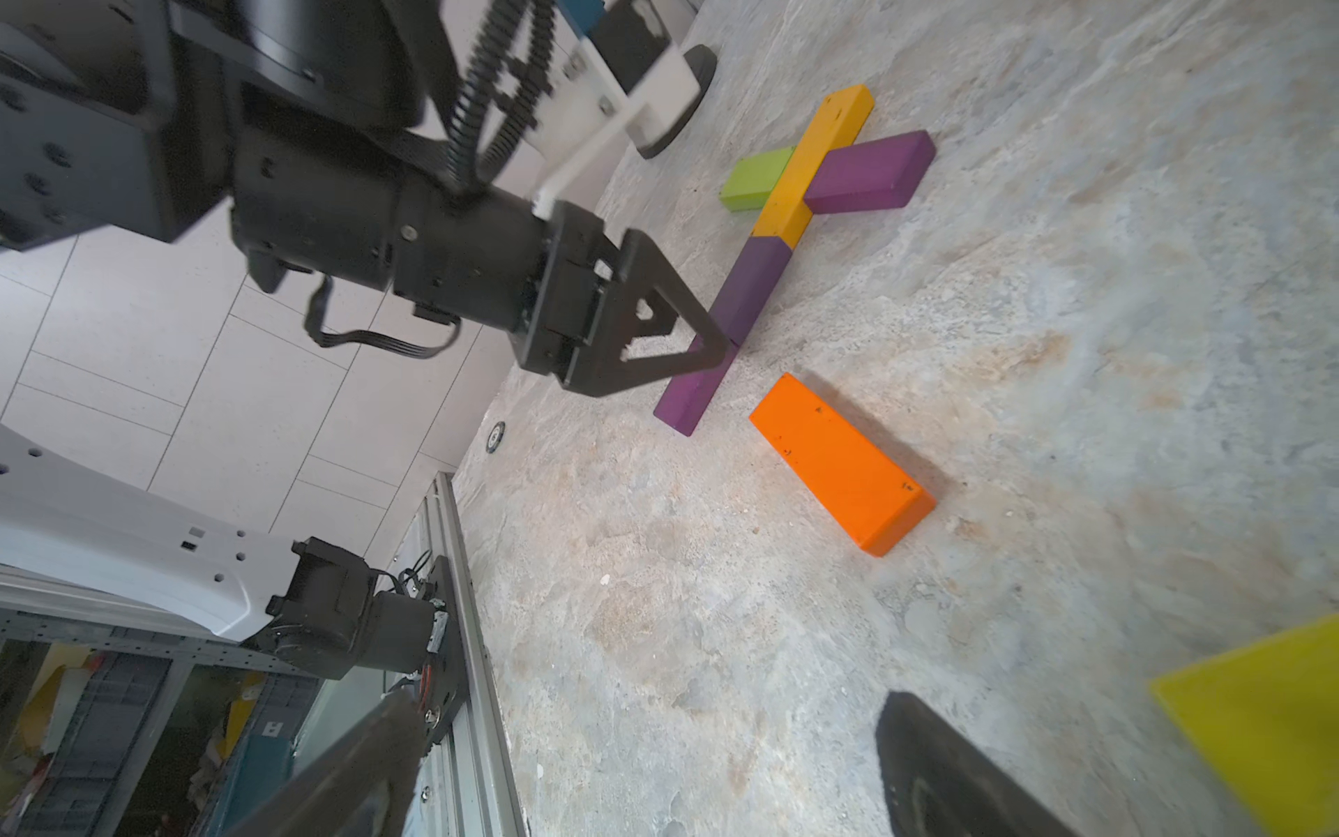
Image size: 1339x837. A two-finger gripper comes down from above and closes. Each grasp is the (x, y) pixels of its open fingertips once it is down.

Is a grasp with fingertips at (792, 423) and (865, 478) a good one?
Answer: No

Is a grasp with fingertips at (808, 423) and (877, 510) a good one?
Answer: No

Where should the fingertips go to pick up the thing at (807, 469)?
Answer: [[792, 502], [876, 409]]

